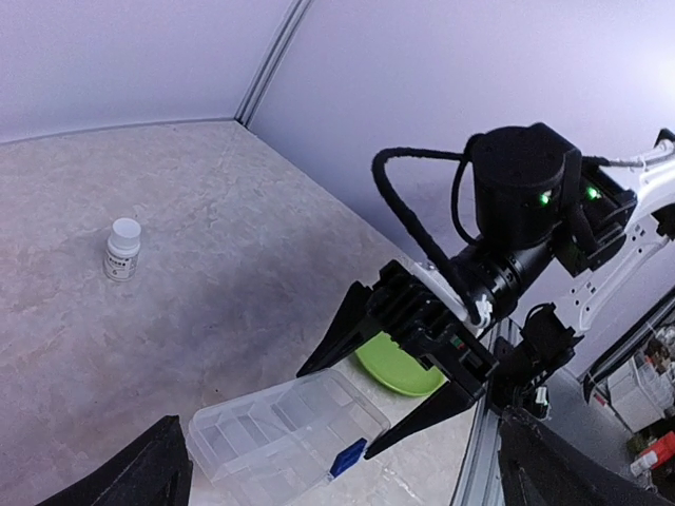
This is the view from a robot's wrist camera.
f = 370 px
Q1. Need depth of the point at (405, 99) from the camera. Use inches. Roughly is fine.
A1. Looks like 28 in.

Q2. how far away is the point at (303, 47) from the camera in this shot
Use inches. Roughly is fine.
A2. It's roughly 30 in from the lens.

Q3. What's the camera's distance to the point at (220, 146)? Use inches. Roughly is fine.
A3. Estimated at 26 in.

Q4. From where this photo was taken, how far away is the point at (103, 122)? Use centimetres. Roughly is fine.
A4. The camera is 53 cm from the point at (103, 122).

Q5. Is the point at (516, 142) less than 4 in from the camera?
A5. No

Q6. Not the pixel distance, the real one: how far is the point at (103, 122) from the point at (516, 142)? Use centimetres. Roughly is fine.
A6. roughly 63 cm

